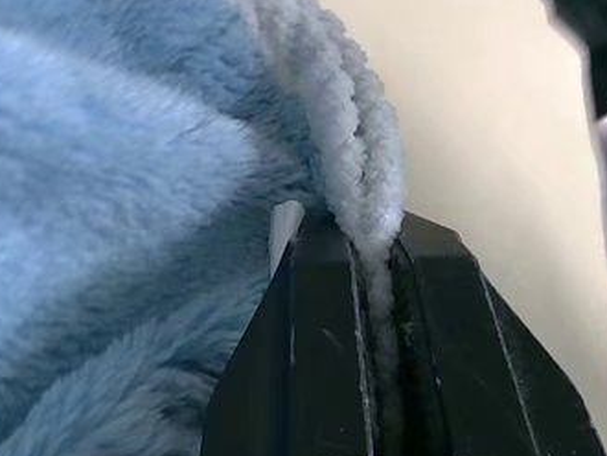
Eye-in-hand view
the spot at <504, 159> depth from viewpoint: 36 centimeters
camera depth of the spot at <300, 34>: 10 centimeters
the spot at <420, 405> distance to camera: 7 centimeters
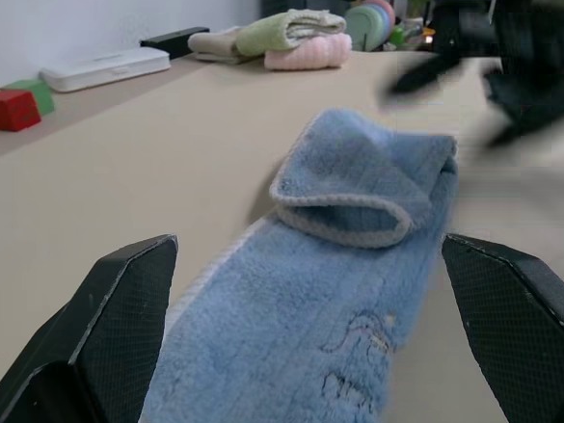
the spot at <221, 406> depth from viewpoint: 15 centimeters
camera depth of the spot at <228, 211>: 28 centimeters
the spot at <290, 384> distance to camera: 15 centimeters
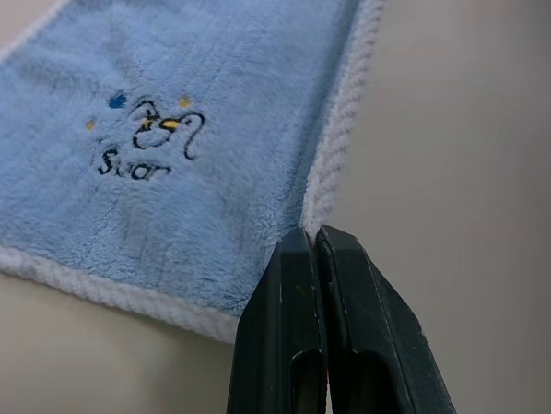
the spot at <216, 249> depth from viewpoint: 11 centimeters
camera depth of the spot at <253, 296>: 7 centimeters
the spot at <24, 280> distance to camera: 11 centimeters
